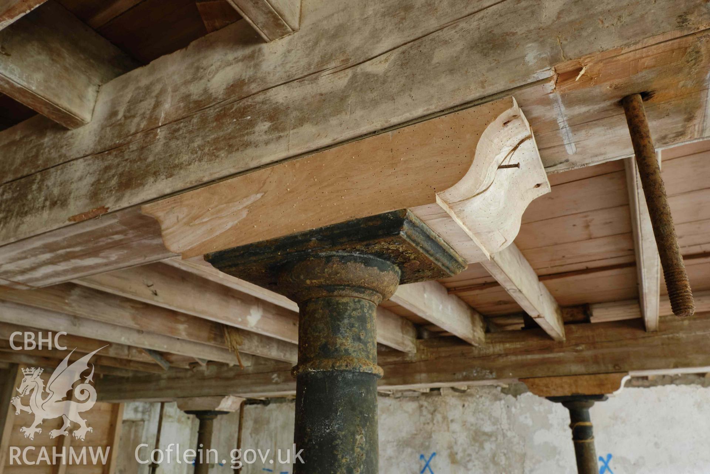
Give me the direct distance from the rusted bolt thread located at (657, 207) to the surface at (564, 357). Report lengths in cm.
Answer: 145cm
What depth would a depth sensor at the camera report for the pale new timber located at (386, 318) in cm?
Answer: 254cm
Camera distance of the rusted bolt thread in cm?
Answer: 117cm
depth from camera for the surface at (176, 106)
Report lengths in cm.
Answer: 147cm
